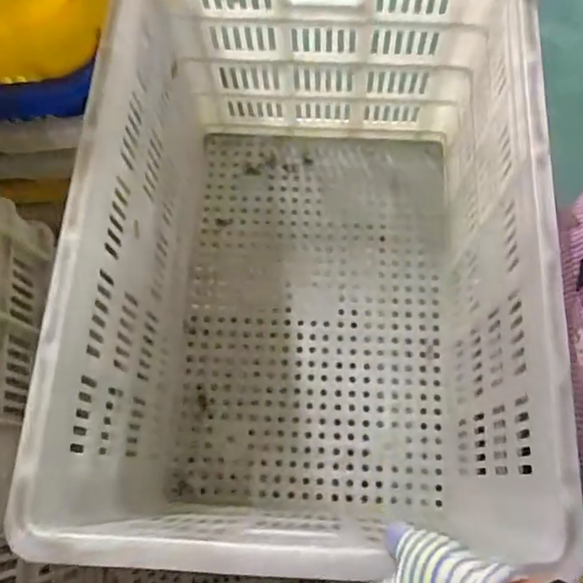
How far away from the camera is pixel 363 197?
1.024 metres

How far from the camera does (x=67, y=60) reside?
74.1 cm

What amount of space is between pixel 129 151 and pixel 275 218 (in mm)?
371

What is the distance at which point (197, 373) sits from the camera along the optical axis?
92.9cm

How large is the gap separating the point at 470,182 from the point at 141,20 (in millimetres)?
493

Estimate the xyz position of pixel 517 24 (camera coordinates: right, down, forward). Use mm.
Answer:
(263, -310, 654)

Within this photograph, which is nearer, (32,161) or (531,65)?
(531,65)

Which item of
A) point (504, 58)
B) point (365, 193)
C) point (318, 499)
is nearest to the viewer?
point (504, 58)

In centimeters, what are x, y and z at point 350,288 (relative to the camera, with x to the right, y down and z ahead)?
(10.1, -0.6, 96.4)

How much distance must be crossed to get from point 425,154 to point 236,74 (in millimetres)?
365

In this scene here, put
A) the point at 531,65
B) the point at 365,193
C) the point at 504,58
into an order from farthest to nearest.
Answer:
1. the point at 365,193
2. the point at 504,58
3. the point at 531,65

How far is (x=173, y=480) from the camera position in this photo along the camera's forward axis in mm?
892

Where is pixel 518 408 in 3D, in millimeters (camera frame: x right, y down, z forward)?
(234, 120, 589)

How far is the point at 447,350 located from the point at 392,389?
0.109 metres

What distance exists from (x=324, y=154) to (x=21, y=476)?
2.422 feet

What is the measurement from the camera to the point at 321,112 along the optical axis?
3.373 ft

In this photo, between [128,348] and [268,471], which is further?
[268,471]

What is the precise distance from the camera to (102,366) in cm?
64.8

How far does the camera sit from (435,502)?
0.847 metres

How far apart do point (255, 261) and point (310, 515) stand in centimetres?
41.7

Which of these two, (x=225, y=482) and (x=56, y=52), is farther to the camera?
(x=225, y=482)

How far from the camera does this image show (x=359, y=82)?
2.996ft

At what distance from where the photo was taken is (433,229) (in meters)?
0.987
